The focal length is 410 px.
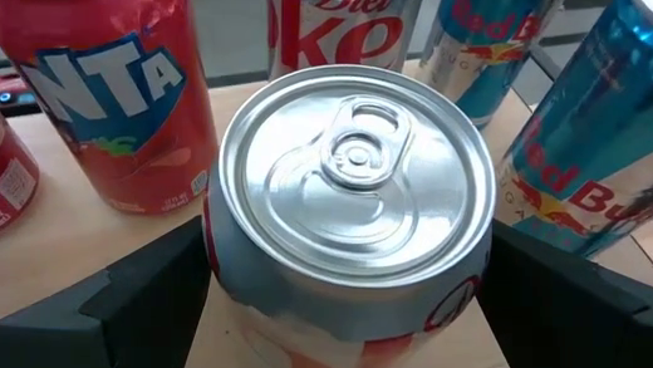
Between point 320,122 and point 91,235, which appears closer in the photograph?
point 320,122

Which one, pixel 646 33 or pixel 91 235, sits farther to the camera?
pixel 91 235

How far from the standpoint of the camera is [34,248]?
18.6cm

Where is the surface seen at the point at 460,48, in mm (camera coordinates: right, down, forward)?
(66, -67, 202)

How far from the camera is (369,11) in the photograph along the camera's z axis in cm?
14.4

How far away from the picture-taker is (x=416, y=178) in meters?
0.089

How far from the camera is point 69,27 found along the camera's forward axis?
0.368 ft

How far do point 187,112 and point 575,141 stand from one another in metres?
0.138

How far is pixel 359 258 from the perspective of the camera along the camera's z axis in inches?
3.12

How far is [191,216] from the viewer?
20.4 cm

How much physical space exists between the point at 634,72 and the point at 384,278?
9.2 centimetres

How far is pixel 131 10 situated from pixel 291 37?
59mm

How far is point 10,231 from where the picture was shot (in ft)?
0.622

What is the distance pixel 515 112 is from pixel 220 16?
6.201 ft

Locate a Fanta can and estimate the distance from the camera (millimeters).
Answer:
[112, 84], 128 millimeters

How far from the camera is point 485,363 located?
0.183m

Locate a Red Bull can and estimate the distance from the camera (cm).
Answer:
[613,133], 12.1 cm

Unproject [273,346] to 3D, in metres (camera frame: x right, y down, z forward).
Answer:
(-0.013, 0.038, 0.097)
